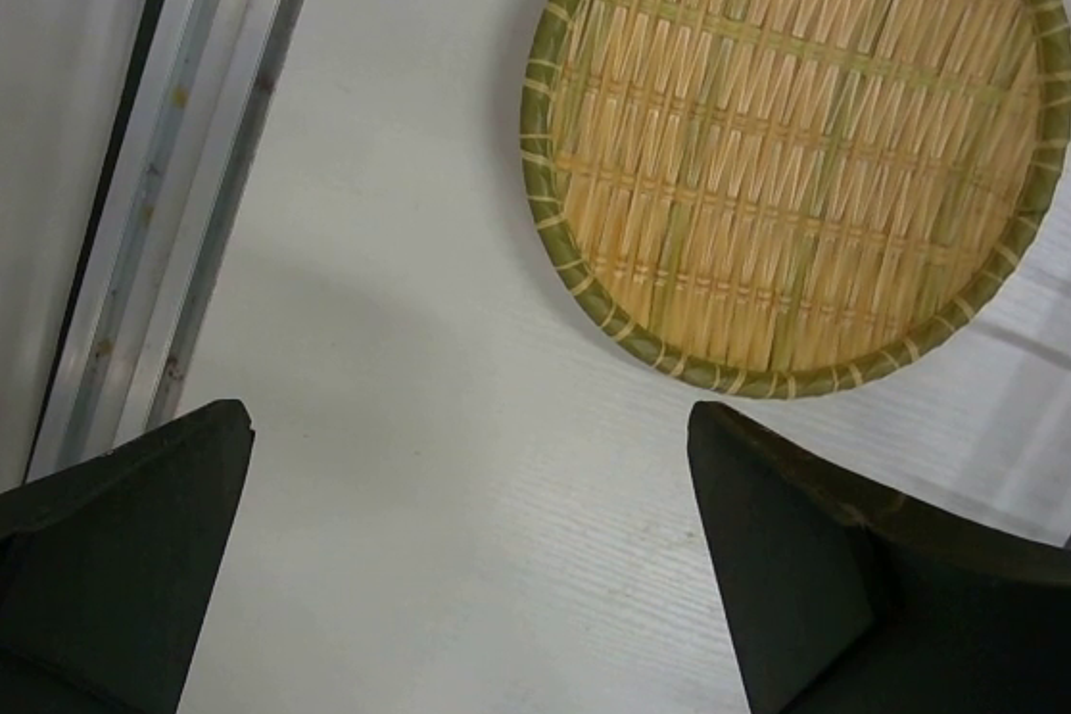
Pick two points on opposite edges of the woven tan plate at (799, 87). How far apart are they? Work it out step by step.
True size ≈ 17.6 cm
Opposite edges: (523, 131), (1068, 131)
Size in the image = 1068 - 523 = 545 px
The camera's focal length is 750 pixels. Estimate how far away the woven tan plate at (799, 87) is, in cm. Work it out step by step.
Depth = focal length × true size / size in the image = 750 × 17.6 / 545 = 24.2 cm
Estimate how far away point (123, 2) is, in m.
0.284
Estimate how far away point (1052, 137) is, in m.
0.240
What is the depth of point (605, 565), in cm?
28.9
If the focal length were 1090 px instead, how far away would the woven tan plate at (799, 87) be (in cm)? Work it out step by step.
Depth = focal length × true size / size in the image = 1090 × 17.6 / 545 = 35.2 cm
